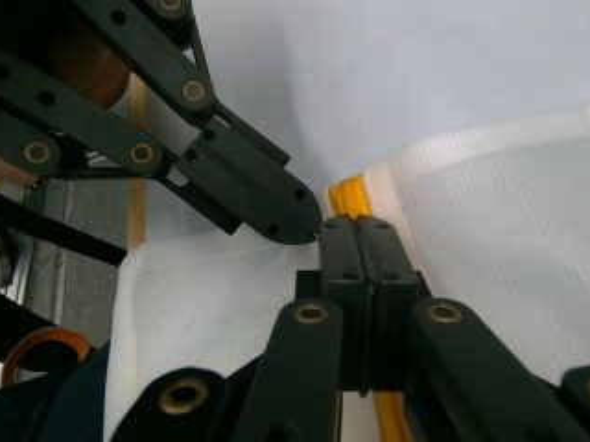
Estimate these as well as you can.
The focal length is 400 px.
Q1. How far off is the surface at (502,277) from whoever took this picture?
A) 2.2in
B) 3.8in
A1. B) 3.8in

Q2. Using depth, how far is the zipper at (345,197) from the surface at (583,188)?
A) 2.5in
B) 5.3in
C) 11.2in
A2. A) 2.5in

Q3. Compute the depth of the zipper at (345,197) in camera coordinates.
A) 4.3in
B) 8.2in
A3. A) 4.3in

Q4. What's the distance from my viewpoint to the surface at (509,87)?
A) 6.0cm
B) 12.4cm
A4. B) 12.4cm

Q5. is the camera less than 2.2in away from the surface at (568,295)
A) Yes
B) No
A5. B) No

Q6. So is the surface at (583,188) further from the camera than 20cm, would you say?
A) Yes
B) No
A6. B) No

